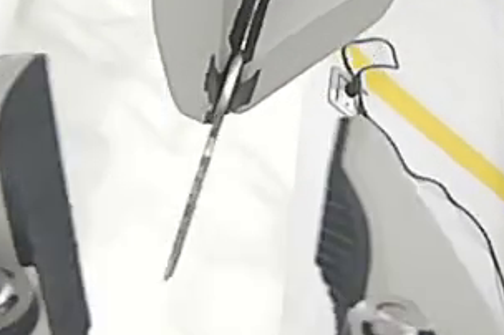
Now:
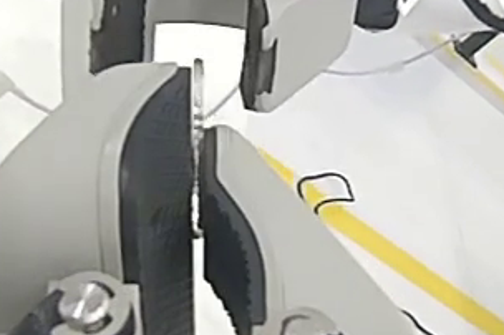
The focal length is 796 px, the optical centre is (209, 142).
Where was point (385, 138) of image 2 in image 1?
[434, 6]
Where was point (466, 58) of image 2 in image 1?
out of view
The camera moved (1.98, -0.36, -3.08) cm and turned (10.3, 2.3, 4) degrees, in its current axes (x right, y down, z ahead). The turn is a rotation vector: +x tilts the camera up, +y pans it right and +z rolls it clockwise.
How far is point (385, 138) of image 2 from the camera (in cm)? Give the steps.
Match in image 1: (434, 6)
Lens distortion: small
Corrected for the turn = (434, 6) rotated by (-10.3, -2.3, -4) degrees = (392, 137)
Disparity in x = 392 - 385 = 7 px, too small to triangulate
Depth ≈ 262.9 cm
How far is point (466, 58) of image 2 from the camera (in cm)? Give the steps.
Match in image 1: out of view, so can't triangulate
Depth ≈ 372.2 cm
